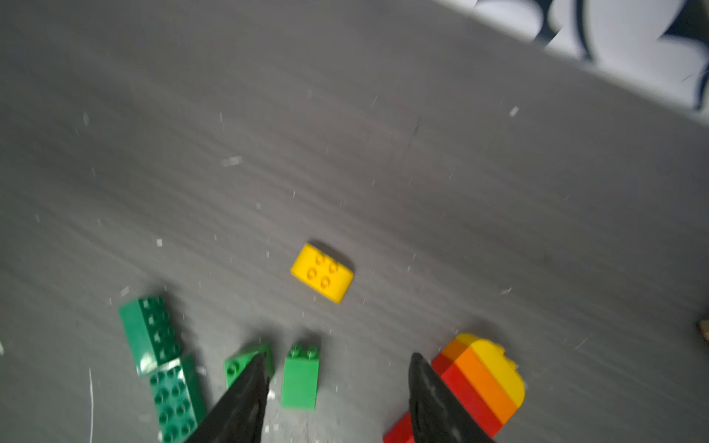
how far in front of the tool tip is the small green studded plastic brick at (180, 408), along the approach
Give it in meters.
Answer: Still 0.068 meters.
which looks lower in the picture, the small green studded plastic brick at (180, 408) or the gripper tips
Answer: The small green studded plastic brick at (180, 408) is lower in the picture.
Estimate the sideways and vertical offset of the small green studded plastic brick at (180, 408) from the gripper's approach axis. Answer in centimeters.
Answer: In the tool frame, pointing the fingers straight at the small green studded plastic brick at (180, 408) calls for a shift of 14.9 centimeters to the left and 15.5 centimeters down.
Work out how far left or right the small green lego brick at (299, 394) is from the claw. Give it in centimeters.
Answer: 3.9 centimeters to the left to line up with the small green lego brick at (299, 394).
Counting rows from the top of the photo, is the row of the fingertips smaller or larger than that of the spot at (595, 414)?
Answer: The row number is smaller for the fingertips.
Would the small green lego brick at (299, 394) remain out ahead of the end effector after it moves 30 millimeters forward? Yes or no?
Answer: yes
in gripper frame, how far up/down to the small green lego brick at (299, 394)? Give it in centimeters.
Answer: The gripper's vertical error to the small green lego brick at (299, 394), expressed in its own frame, is 13.5 centimeters down.
